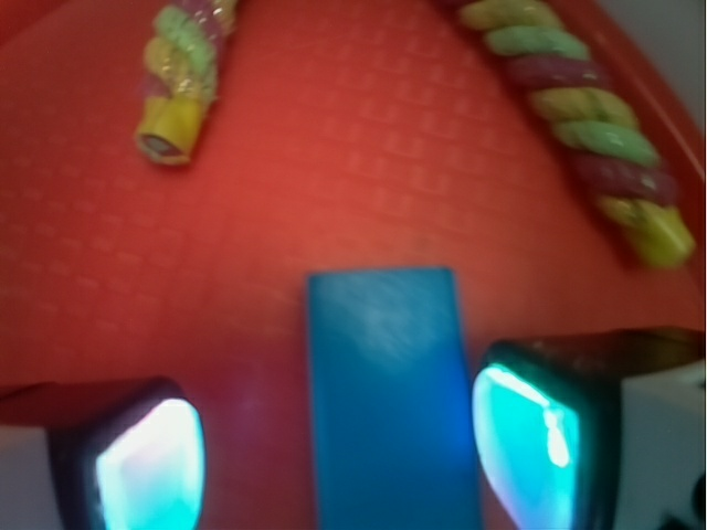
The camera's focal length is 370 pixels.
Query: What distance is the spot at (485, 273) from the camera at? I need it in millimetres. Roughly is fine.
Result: 84
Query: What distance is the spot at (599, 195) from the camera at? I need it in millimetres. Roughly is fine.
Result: 82
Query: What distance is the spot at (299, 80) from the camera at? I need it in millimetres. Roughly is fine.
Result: 93
